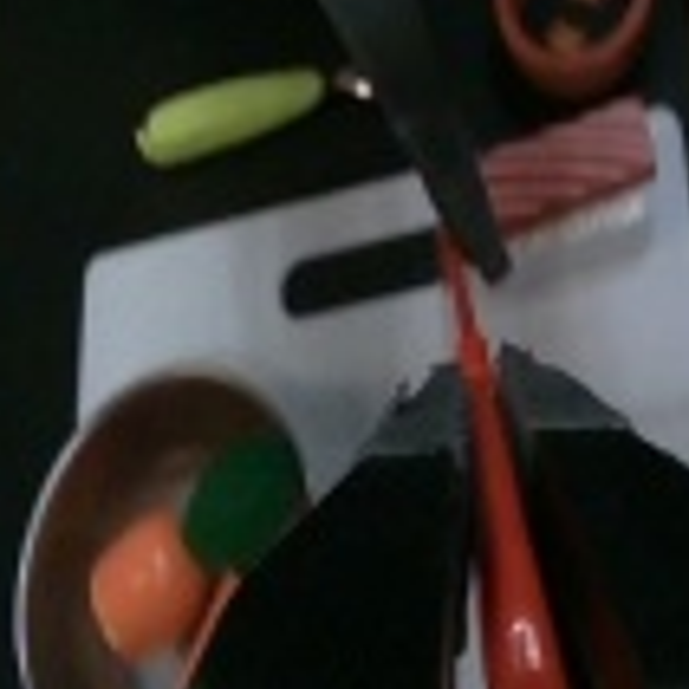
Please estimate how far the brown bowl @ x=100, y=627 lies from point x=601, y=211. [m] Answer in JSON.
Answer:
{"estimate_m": 0.239}
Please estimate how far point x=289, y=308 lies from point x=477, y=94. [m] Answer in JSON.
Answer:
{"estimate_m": 0.117}
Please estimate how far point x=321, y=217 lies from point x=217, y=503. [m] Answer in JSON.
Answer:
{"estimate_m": 0.129}
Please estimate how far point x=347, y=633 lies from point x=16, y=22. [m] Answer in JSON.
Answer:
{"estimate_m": 0.575}
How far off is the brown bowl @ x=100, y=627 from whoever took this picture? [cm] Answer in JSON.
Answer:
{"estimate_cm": 42.3}
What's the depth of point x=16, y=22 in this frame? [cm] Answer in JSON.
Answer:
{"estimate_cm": 60.1}
